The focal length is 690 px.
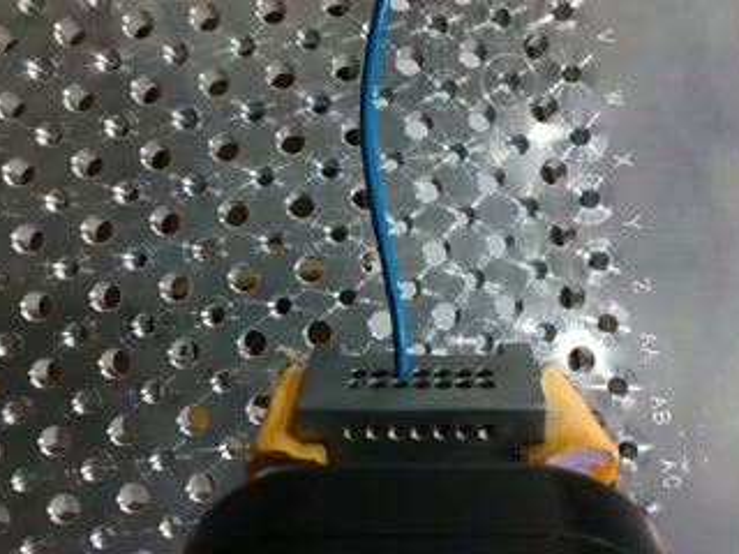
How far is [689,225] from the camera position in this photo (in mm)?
218

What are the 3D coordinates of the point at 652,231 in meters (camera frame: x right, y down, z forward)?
(0.090, -0.014, 0.217)

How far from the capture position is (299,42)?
0.718ft

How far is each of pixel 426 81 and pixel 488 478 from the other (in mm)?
166

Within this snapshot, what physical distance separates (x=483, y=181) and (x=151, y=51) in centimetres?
10.8

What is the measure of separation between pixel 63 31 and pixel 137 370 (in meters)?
0.104

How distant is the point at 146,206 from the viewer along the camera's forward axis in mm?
214

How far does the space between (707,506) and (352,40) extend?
183 millimetres

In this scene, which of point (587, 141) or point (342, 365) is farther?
point (587, 141)

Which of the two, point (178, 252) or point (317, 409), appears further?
point (178, 252)

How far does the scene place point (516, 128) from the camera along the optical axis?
218 millimetres

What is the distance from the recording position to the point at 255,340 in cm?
21.3

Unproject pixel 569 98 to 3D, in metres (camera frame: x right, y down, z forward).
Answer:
(0.063, -0.057, 0.219)

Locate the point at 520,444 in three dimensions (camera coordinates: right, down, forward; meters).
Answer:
(0.023, 0.025, 0.104)

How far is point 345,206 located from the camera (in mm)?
215

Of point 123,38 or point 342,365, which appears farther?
point 123,38

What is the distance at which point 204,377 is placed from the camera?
0.692 feet

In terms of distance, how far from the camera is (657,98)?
0.220 meters

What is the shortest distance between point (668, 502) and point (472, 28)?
0.527 ft

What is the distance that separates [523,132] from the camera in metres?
0.218

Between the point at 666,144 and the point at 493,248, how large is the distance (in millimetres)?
65
